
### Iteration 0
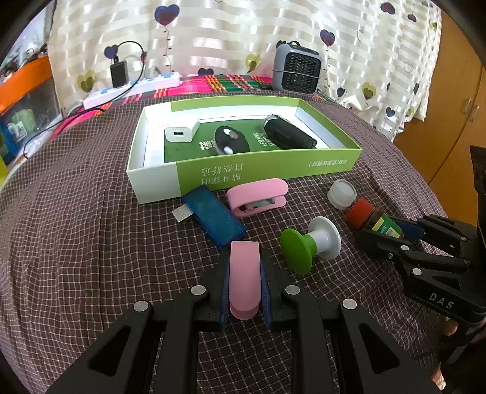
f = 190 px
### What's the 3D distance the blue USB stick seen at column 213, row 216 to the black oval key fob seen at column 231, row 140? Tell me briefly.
83 mm or so.

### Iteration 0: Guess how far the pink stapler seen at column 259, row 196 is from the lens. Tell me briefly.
138 mm or so.


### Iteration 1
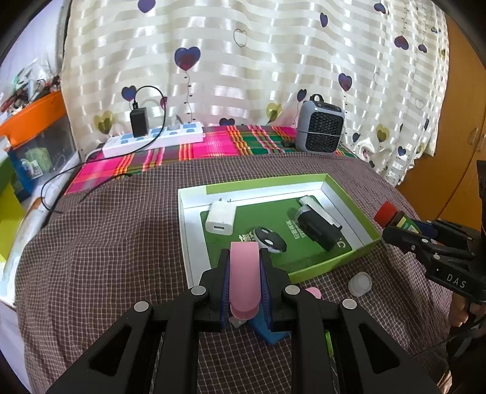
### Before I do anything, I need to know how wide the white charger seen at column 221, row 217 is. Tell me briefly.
About 33 mm.

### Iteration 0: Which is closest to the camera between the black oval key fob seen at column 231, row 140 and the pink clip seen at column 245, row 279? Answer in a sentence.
The pink clip is nearer the lens.

